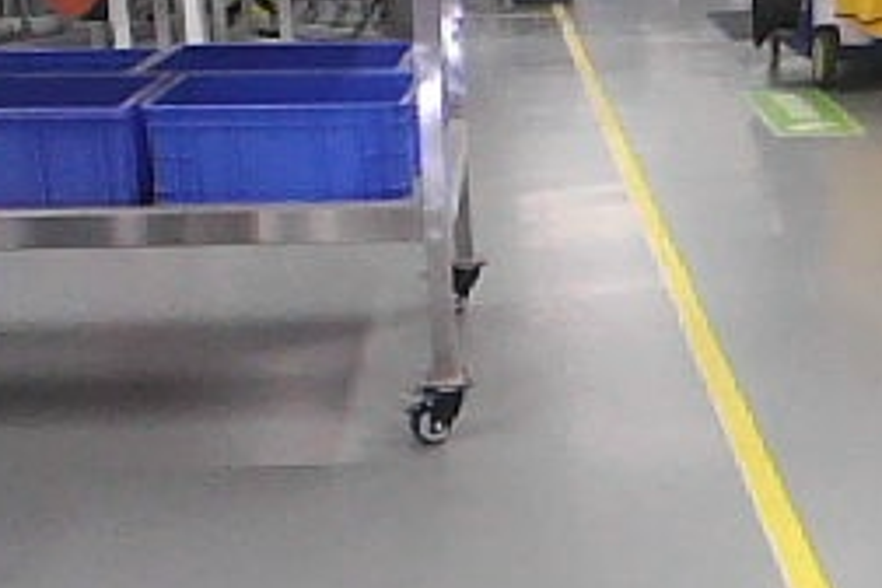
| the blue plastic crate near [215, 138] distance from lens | 269.9 cm |
